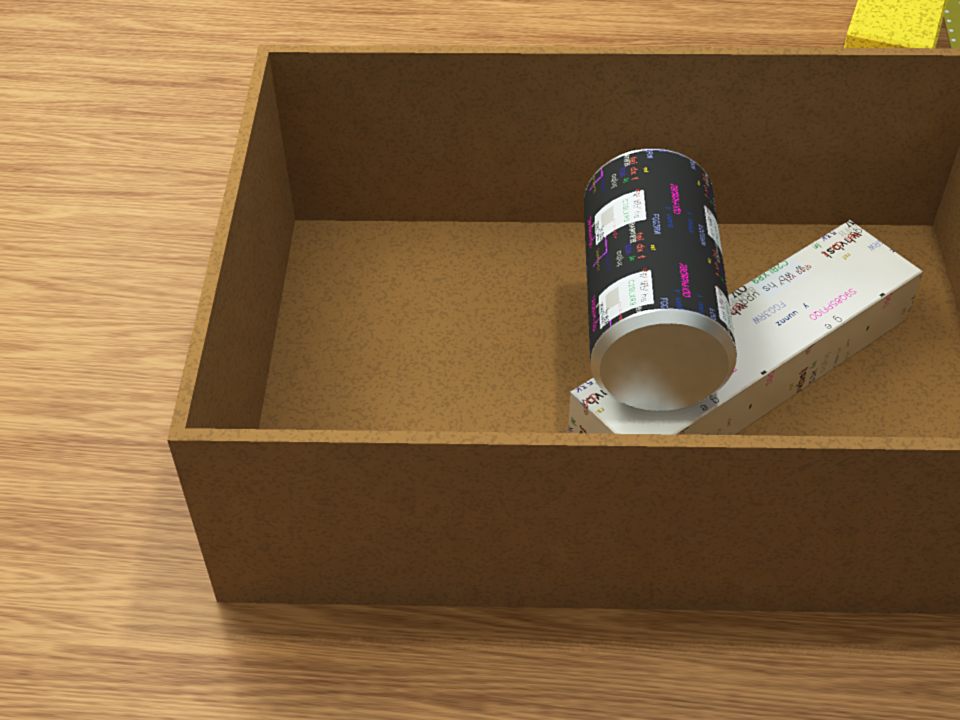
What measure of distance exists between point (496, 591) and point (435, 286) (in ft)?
0.672

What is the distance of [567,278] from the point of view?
735 millimetres

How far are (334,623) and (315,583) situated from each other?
0.022m

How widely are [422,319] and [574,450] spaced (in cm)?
22.2

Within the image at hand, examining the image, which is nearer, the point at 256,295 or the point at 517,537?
the point at 517,537

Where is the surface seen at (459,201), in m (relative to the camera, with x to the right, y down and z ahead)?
(-0.012, -0.091, 0.755)

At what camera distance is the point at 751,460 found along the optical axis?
0.514 meters

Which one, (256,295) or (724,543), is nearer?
(724,543)

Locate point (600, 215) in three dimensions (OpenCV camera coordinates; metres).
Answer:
(0.058, -0.070, 0.641)

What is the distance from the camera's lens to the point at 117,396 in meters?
0.686

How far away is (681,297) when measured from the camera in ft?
1.910

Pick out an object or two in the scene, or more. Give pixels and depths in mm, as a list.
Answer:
- can [656,282]: 589 mm

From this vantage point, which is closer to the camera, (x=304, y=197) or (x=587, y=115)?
(x=587, y=115)

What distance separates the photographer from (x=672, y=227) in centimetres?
61.4

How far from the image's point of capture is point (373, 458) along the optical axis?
519 millimetres

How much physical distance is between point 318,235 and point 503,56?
0.515 ft

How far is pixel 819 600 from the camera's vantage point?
1.932ft

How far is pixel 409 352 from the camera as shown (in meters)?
0.700
